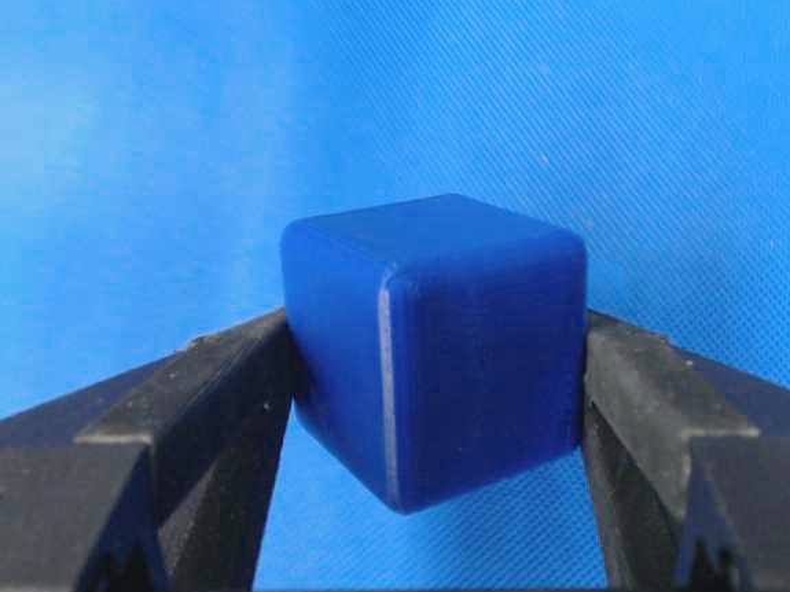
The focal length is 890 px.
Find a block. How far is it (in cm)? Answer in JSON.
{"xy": [434, 342], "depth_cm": 11.6}
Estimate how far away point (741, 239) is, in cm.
20.2
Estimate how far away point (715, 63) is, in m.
0.215
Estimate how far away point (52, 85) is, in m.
0.232
